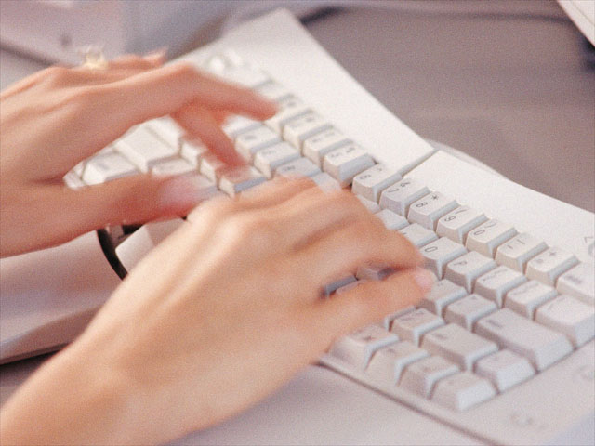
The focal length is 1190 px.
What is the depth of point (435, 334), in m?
0.55
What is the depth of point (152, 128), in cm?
71.9
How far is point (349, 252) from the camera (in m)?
0.56
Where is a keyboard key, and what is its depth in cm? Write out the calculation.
Position in the image: (524, 337)
Endpoints: (480, 320), (566, 354)
Span in pixels = √((566 − 480)² + (354 − 320)²) = 92 px
Actual span ≈ 4.2 cm
Distance = focal length × actual span / span in pixels = 1190 × 4.2 / 92 = 54.3 cm
